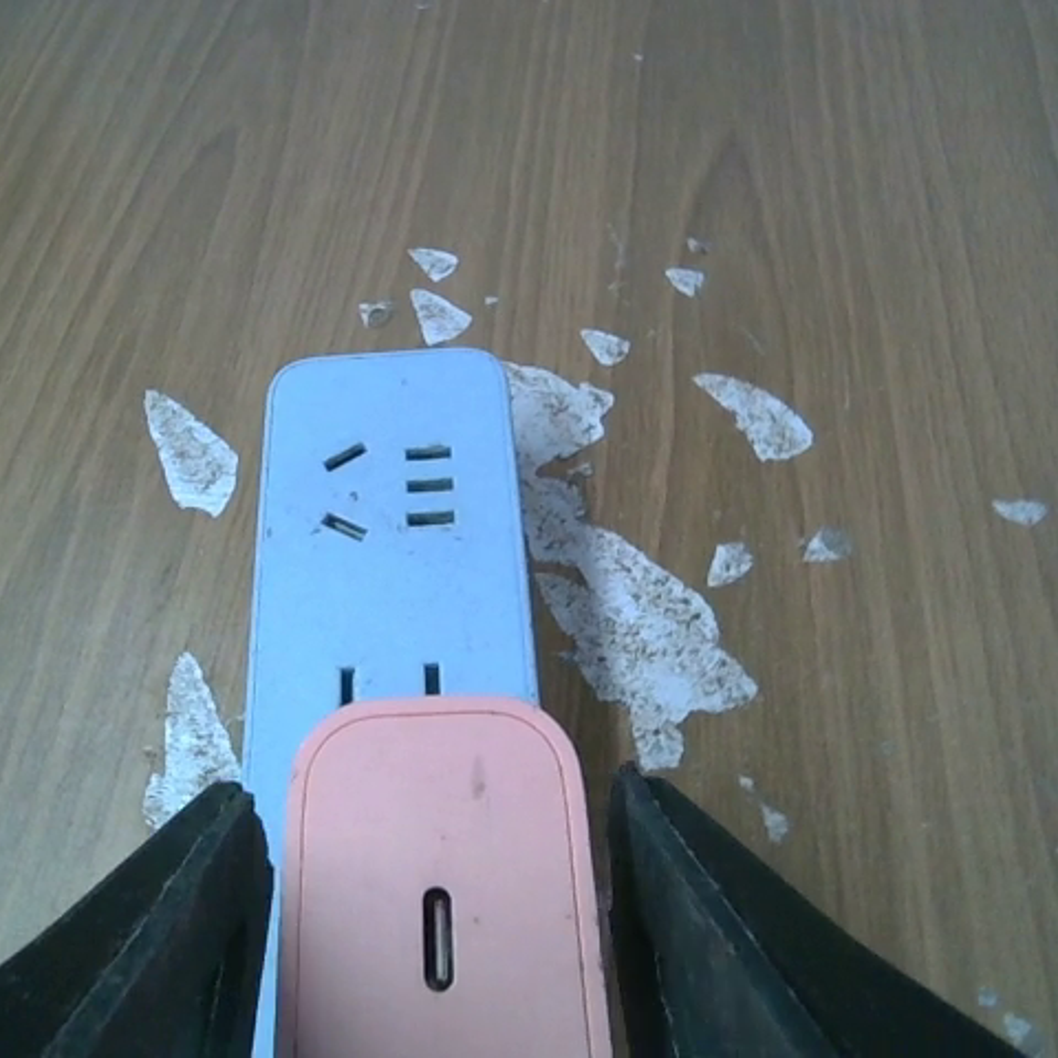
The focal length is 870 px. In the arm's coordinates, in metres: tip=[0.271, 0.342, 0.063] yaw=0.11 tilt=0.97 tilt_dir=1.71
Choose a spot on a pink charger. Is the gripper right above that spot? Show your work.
Pink charger: at (439, 913)
Where the gripper would land: (439, 828)
Offset right in the image ~ 0.000 m
Offset up in the image ~ -0.010 m
Image right, in the arm's axes = (cos(yaw), sin(yaw)) = (cos(0.11), sin(0.11)) = (0.994, 0.110)
Image up, in the arm's axes = (-sin(yaw), cos(yaw)) = (-0.110, 0.994)
Move = offset right * image right + offset up * image up = 0.000 * (0.994, 0.110) + (-0.010) * (-0.110, 0.994) = (0.001, -0.010) m
New position = tip + move = (0.271, 0.342) + (0.001, -0.010) = (0.272, 0.332) m
Distance to move = sqrt(0.001**2 + (-0.010)**2) = 0.010 m
Lined up (within 0.02 m)? 0.010 < 0.02, so yes
